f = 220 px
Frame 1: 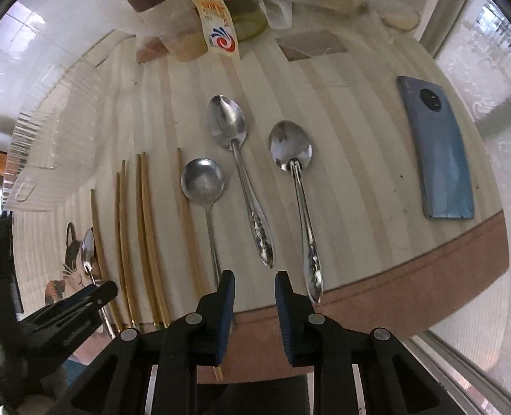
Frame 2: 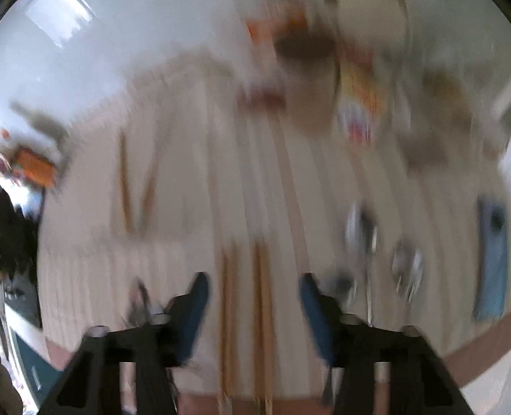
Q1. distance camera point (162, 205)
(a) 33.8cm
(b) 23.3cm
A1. b

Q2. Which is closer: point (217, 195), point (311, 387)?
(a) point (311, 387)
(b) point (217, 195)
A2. a

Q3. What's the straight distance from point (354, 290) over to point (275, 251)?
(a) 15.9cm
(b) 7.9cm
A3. b

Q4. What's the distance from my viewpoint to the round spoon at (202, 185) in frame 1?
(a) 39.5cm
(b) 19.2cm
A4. b

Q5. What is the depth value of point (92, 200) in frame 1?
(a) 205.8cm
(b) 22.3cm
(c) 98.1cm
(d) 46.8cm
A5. b

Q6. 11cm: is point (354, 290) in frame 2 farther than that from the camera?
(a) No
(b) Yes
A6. b

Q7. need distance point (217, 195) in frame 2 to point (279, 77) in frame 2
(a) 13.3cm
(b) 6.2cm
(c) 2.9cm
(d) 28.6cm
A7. a

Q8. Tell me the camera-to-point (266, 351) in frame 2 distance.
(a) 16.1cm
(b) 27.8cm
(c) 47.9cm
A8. a

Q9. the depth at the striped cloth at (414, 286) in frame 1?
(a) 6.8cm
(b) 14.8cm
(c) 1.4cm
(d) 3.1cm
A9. b

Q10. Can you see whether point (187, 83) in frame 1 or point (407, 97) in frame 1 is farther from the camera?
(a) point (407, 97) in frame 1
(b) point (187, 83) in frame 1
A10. b

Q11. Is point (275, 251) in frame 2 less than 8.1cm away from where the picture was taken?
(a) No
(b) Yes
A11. a

